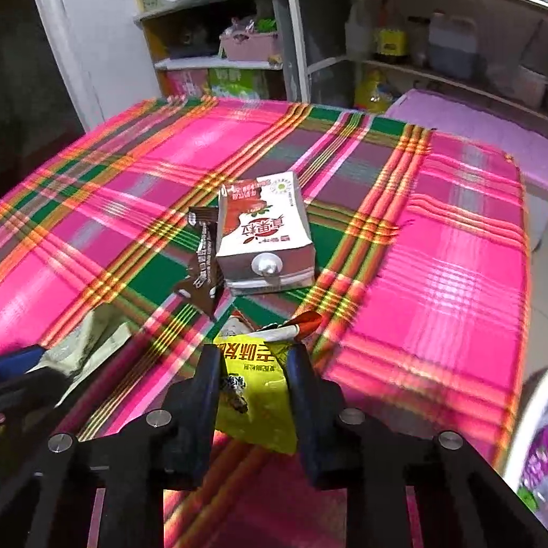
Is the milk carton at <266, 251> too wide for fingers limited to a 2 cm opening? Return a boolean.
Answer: true
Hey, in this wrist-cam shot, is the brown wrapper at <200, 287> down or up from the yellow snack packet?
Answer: up
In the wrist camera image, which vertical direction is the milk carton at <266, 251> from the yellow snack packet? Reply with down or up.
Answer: up
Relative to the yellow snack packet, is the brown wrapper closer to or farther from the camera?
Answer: farther
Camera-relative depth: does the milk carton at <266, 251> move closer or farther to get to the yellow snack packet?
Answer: closer
